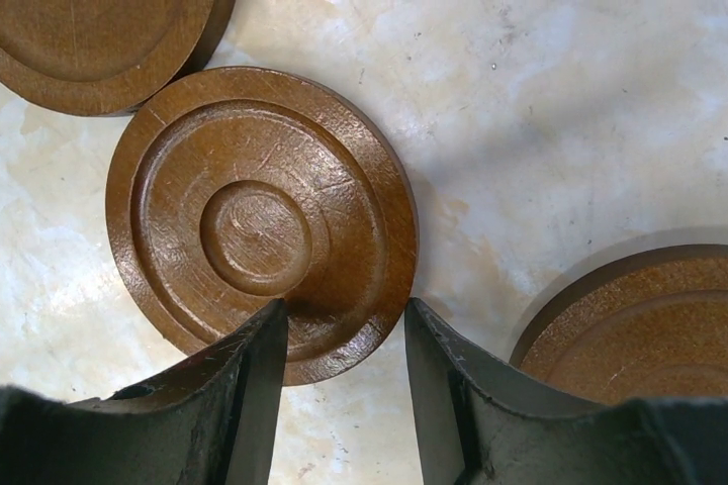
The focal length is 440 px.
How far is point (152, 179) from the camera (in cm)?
15.0
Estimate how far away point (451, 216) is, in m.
0.138
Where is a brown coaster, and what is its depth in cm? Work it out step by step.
Pixel: (262, 217)
Edge pixels: (109, 172), (414, 269)
Size in pixels = sqrt((414 - 109)^2 + (269 - 172)^2) = 320 px
True size ≈ 10.8 cm
Depth = focal length * true size / size in pixels = 440 * 10.8 / 320 = 14.8 cm
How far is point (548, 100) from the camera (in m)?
0.122
